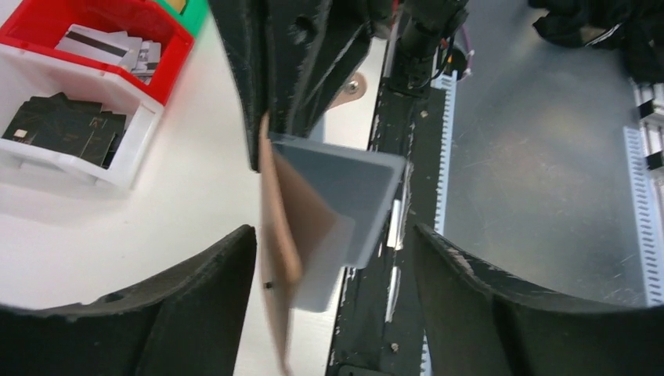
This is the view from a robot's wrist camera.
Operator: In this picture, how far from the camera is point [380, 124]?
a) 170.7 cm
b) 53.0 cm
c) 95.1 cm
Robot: b
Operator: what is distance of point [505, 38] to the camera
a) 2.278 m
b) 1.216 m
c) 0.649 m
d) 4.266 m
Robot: c
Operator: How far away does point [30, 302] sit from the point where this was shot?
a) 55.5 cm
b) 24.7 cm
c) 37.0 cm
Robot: c
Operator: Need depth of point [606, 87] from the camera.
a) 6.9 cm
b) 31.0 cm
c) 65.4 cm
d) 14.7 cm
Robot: c
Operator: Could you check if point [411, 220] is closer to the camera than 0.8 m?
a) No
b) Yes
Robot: b
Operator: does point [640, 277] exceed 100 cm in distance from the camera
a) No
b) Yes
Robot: a
